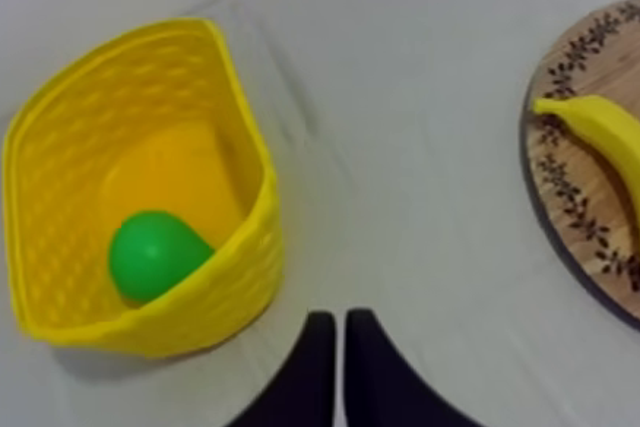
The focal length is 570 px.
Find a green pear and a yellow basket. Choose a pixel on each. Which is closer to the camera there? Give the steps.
Green pear: at (155, 255), depth ≈ 37.1 cm
Yellow basket: at (75, 123), depth ≈ 41.3 cm
Comparison: 37.1 < 41.3
Closer to the camera: green pear
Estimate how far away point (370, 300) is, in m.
0.396
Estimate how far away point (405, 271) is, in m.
0.399
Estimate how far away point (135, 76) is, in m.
0.411
